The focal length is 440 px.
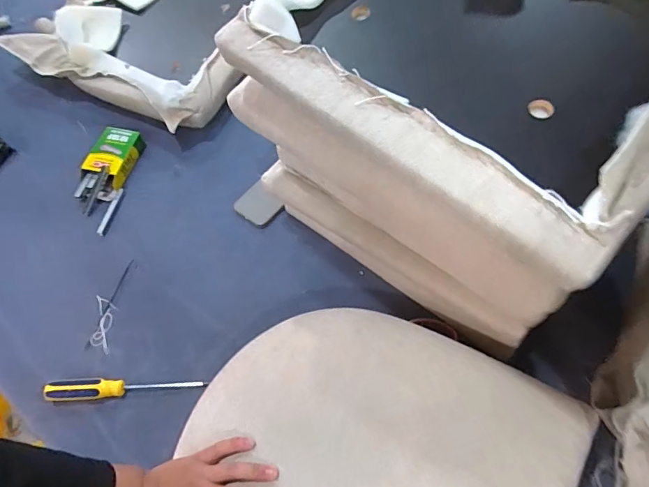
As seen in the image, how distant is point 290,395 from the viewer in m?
0.584

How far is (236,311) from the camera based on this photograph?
29.50 inches

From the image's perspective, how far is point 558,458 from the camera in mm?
485

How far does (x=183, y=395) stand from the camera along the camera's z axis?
678mm

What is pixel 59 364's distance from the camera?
0.703 metres

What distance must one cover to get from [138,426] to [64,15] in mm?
935

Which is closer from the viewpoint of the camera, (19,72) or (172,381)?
(172,381)

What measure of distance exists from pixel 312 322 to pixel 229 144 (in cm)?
44.3

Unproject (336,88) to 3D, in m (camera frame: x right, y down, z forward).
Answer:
(0.012, -0.156, 0.447)

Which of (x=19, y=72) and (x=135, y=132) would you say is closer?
(x=135, y=132)

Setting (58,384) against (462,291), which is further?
(58,384)

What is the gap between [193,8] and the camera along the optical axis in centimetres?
107.7

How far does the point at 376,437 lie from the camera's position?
0.533 m

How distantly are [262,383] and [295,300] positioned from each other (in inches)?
6.90

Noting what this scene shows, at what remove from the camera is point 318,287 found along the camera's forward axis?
0.754 m

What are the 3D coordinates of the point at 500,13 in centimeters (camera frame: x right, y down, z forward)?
(18.4, -24.1, 46.3)

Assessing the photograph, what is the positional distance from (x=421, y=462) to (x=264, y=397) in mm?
214

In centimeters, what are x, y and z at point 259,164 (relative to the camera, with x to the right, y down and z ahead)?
(-12.7, -15.6, 87.2)

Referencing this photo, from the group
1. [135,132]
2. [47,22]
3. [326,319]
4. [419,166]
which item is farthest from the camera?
[47,22]

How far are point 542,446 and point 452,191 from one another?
0.317 m

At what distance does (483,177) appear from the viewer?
39.0cm

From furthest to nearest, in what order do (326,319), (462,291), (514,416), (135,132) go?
(135,132), (326,319), (462,291), (514,416)

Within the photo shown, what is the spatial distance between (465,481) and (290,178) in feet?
1.563
